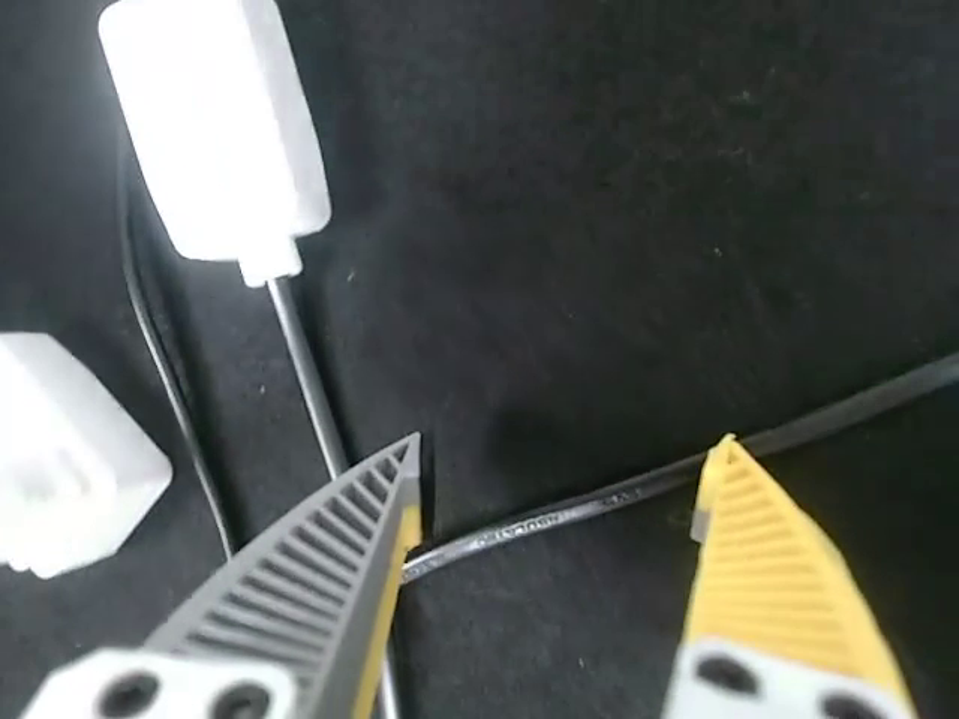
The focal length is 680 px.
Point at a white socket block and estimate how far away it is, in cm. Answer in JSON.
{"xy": [69, 451], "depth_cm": 13.6}
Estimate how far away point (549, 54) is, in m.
0.124
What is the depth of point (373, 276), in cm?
13.5
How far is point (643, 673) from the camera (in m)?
0.124
